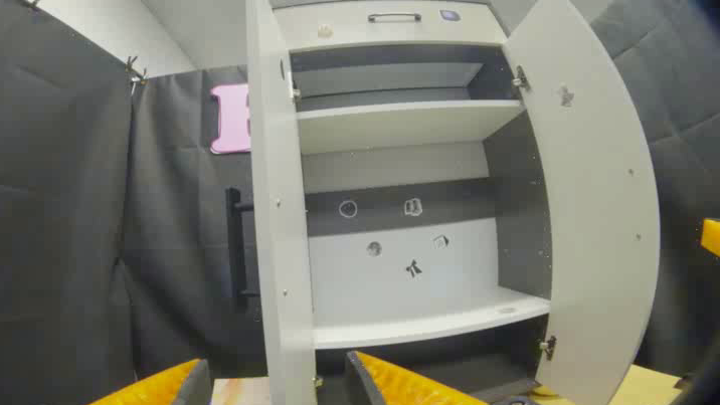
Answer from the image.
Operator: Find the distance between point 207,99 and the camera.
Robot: 107.0 centimetres, roughly.
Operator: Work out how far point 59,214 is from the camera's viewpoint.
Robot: About 60.4 centimetres from the camera.
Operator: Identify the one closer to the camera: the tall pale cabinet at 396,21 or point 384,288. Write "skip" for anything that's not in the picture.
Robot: I'd say the tall pale cabinet at 396,21.
